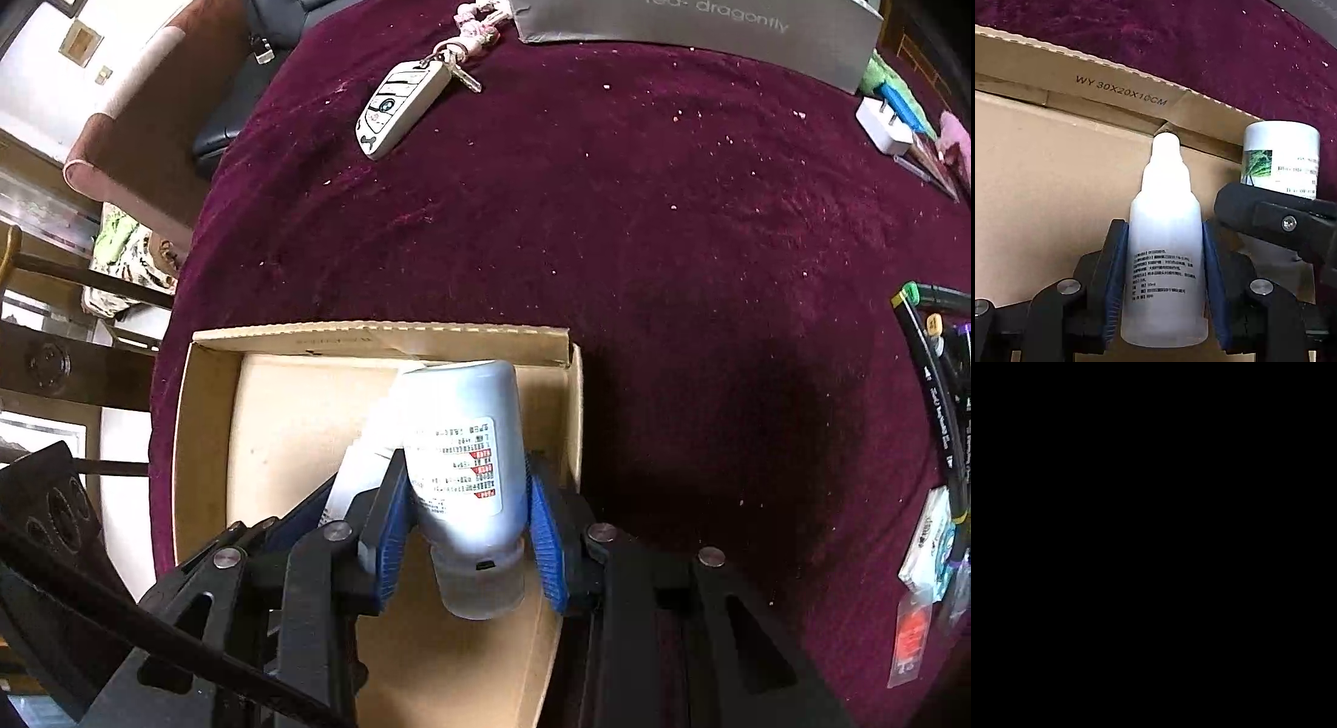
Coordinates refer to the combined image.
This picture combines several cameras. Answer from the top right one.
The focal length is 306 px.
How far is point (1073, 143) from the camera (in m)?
0.136
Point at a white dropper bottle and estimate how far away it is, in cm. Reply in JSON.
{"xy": [1165, 254], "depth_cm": 10.0}
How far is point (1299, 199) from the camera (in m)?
0.094
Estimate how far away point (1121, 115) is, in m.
0.144
